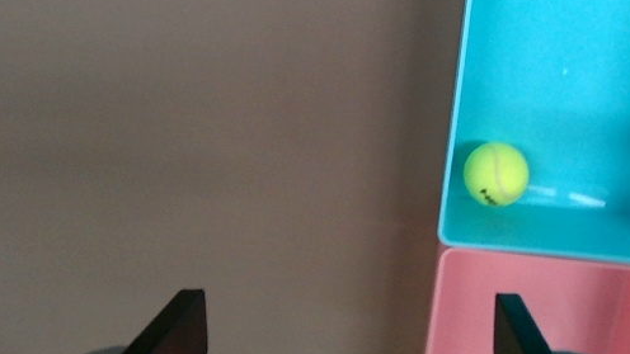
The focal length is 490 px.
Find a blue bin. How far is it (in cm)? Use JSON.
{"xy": [614, 8], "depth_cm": 50.0}
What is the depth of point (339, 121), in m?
0.54
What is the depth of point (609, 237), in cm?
49.1
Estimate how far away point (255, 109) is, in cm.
53.8
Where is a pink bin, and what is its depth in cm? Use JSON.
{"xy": [616, 314], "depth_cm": 57.9}
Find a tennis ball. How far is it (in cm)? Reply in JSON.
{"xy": [494, 170], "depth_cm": 48.4}
